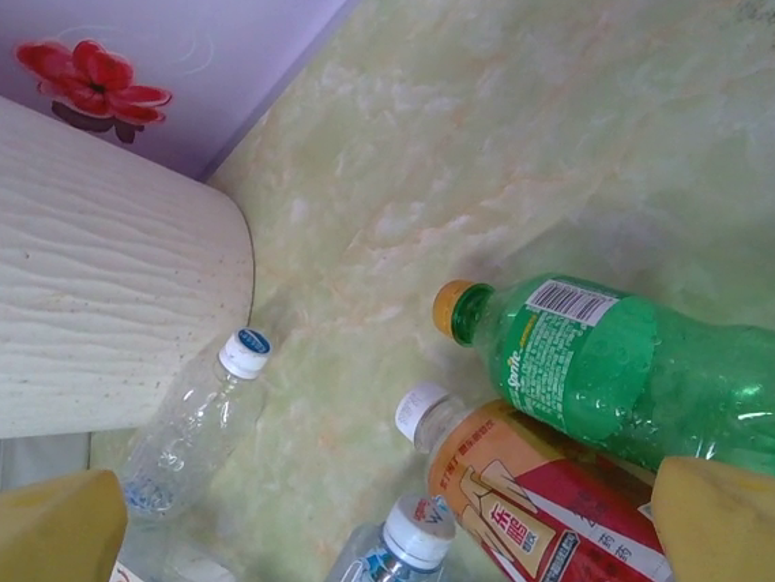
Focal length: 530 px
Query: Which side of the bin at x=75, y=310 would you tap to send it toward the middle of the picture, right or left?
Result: left
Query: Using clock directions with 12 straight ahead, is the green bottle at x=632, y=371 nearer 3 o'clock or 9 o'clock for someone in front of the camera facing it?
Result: 9 o'clock
